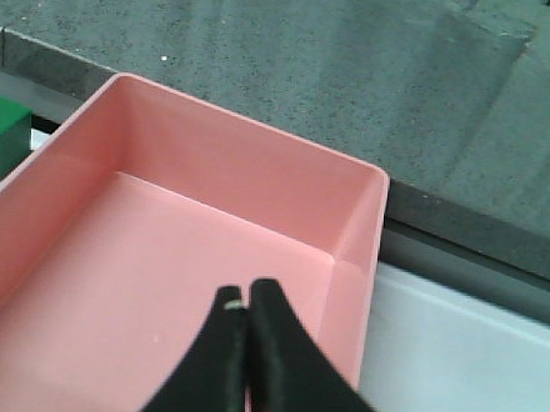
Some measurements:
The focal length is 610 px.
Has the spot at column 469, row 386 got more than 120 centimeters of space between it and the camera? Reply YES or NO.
NO
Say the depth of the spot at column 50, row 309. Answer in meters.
0.431 meters
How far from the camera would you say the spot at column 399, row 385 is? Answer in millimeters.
482 millimeters
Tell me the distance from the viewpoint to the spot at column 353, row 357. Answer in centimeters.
36.8 centimeters
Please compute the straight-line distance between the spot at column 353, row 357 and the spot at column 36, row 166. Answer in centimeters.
23.4 centimeters
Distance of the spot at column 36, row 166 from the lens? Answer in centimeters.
40.0 centimeters
